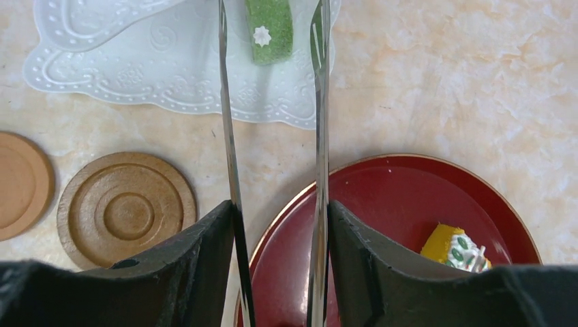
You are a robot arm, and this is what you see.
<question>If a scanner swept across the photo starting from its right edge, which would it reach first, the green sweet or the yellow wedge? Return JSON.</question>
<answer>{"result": "the yellow wedge"}</answer>
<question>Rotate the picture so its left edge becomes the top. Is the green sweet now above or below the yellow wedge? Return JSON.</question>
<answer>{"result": "above"}</answer>
